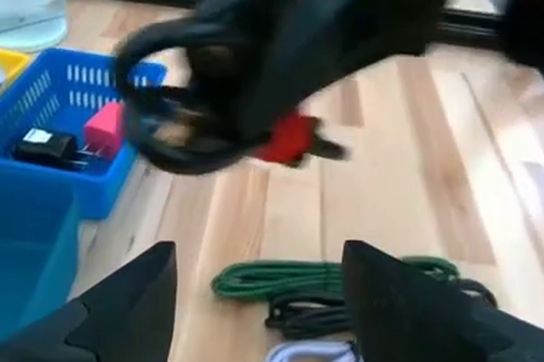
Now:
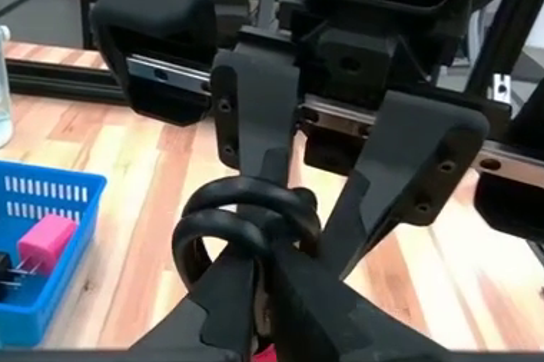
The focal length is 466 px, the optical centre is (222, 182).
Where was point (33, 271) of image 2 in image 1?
[98, 152]
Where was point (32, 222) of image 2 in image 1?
[93, 111]
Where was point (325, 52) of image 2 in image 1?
out of view
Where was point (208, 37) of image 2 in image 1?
out of view
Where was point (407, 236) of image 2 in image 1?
[466, 140]
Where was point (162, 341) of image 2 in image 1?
on the gripper
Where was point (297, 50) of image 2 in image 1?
out of view
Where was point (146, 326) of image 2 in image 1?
[206, 208]
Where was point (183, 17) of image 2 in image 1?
moved
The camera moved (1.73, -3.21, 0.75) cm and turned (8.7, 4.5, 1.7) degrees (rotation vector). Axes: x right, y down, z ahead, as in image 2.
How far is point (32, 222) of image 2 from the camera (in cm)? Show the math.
Same point in image 1: (93, 111)
Lens distortion: small
Corrected for the turn = (93, 111) rotated by (-8.7, -4.5, -1.7) degrees = (53, 186)
Parallax in y = 186 − 222 = -36 px
Pixels from centre = 186 − 182 = 4 px
Depth = (focal length × move down − pixels from centre × move ahead) / parallax = (466 × (-3.21) − 4 × 0.75) / (-36) = (-1495.86 − 3) / (-36) = -1498.86 / (-36) = 41.6 cm
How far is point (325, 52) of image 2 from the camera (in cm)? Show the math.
Same point in image 1: out of view, so can't triangulate
Estimated depth ≈ 15.2 cm
